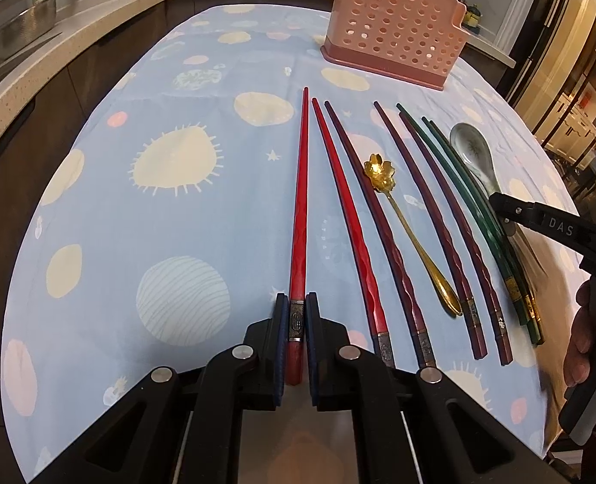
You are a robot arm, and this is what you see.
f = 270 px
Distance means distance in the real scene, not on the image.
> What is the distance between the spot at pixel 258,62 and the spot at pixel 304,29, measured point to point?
Straight line: 7.0 inches.
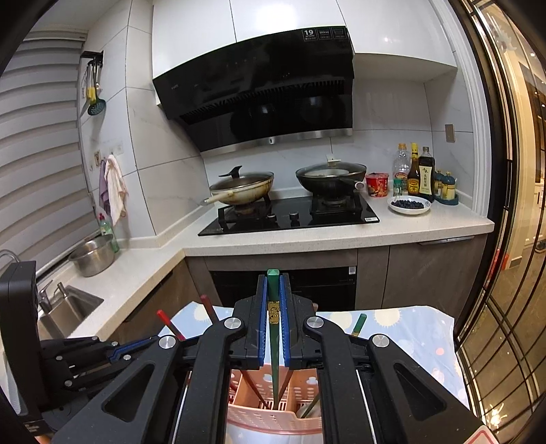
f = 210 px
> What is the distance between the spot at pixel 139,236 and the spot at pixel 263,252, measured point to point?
Straight line: 24.3 inches.
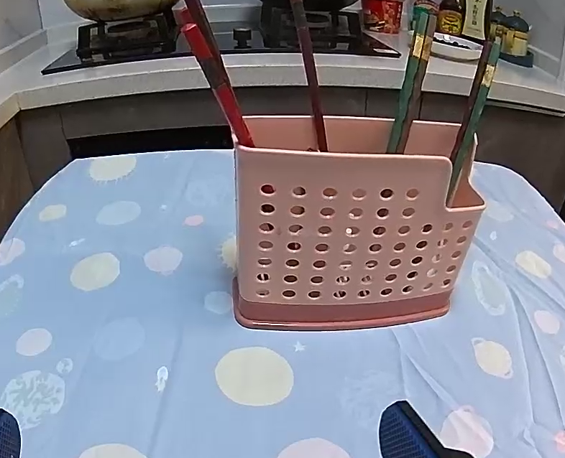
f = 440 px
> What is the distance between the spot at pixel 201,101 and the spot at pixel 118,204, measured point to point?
Straight line: 15.5 inches.
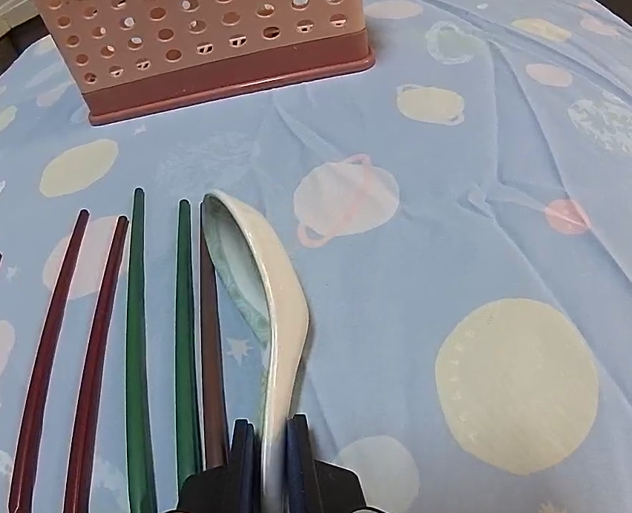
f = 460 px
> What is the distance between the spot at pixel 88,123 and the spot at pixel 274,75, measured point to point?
Straight line: 5.0 inches.
